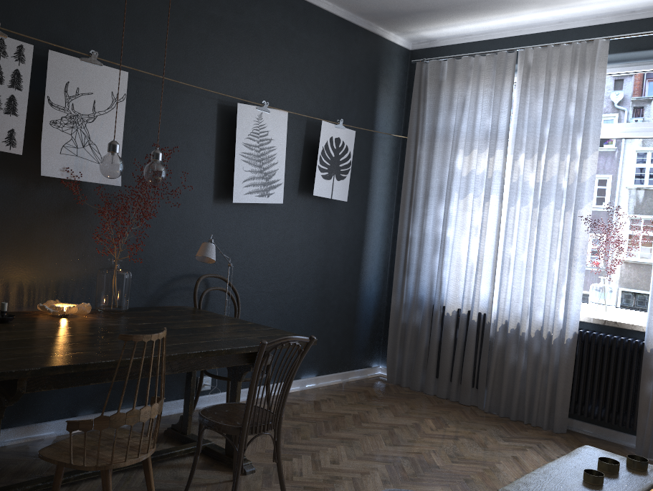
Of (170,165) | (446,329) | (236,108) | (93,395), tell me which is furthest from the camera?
(446,329)

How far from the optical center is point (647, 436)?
4.09 metres

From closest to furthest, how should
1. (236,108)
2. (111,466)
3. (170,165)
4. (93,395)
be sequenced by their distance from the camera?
(111,466)
(93,395)
(170,165)
(236,108)

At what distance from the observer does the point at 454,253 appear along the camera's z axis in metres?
5.12

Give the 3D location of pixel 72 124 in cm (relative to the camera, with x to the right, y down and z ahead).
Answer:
(-135, -64, 338)

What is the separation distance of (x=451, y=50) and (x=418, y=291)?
2077 mm

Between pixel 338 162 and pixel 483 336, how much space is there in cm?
176

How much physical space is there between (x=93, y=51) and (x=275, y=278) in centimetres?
203

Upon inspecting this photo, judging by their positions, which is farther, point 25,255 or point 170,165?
point 170,165

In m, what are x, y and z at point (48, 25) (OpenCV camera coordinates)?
(-1.46, -1.15, 3.33)

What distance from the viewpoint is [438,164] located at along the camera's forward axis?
17.2 ft

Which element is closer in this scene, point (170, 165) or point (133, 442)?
point (133, 442)

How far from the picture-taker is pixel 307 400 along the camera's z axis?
4714 millimetres

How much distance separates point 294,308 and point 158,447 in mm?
1685

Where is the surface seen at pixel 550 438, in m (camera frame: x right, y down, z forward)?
(1.54, 1.32, 4.36)

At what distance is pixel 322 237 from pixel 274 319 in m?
0.78

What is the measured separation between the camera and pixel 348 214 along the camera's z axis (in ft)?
17.4

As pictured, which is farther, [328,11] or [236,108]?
[328,11]

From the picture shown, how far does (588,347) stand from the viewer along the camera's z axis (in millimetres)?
4465

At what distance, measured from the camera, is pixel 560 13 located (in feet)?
15.2

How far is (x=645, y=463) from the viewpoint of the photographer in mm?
2262

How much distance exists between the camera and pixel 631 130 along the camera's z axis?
463 centimetres

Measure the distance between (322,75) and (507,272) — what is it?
2060 mm
